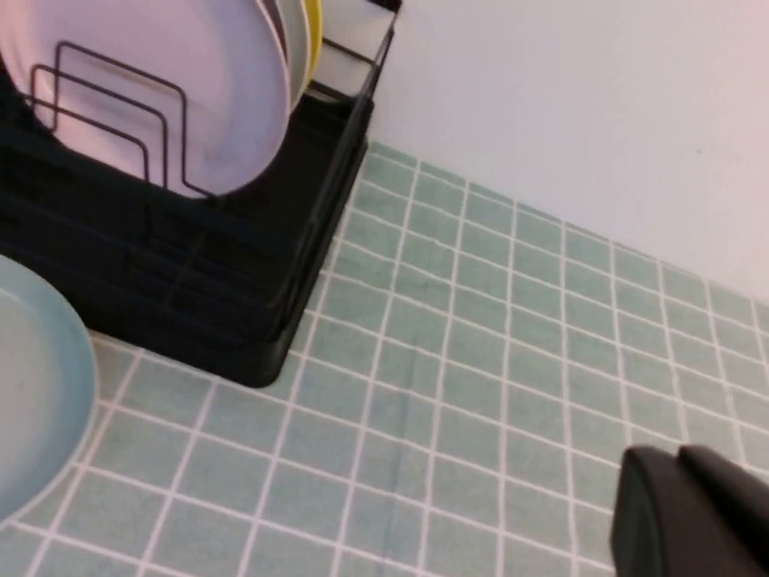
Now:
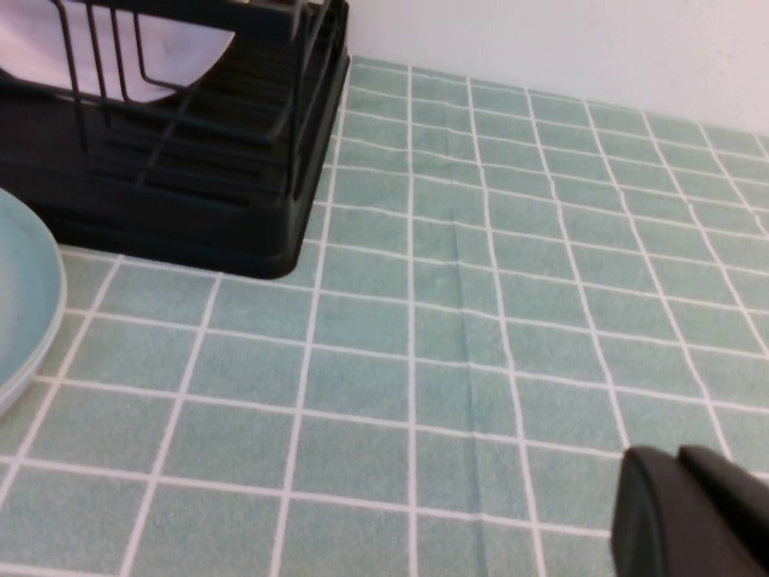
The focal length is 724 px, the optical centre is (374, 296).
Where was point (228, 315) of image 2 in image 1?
[218, 421]
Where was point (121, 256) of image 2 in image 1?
[142, 350]
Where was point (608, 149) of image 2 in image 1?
[569, 282]
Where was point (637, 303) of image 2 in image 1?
[543, 450]
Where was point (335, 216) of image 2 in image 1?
[320, 328]
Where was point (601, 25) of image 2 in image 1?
[591, 171]
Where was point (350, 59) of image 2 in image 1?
[367, 149]
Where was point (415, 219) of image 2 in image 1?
[384, 339]
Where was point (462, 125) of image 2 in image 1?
[449, 238]
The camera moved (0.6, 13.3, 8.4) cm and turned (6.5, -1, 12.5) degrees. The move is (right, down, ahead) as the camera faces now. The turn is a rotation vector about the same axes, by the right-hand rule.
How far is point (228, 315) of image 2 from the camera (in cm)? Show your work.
Same point in image 1: (218, 421)
Lens distortion: small
Corrected for the turn = (218, 421) rotated by (-6.5, 1, -12.5) degrees = (267, 537)
Parallax in y = 537 - 315 = 222 px
Pixels from centre = 537 - 296 = 241 px
Depth = (focal length · move down - pixels from centre · move ahead) / parallax = (724 · 13.3 - 241 · 8.4) / 222 = (9629.2 - 2024.4) / 222 = 7604.8 / 222 = 34.3 cm
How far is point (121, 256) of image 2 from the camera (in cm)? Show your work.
Same point in image 1: (142, 350)
Lens distortion: small
Corrected for the turn = (142, 350) rotated by (-6.5, 1, -12.5) degrees = (178, 481)
Parallax in y = 481 - 256 = 225 px
Pixels from centre = 481 - 296 = 185 px
Depth = (focal length · move down - pixels from centre · move ahead) / parallax = (724 · 13.3 - 185 · 8.4) / 225 = (9629.2 - 1554) / 225 = 8075.2 / 225 = 35.9 cm
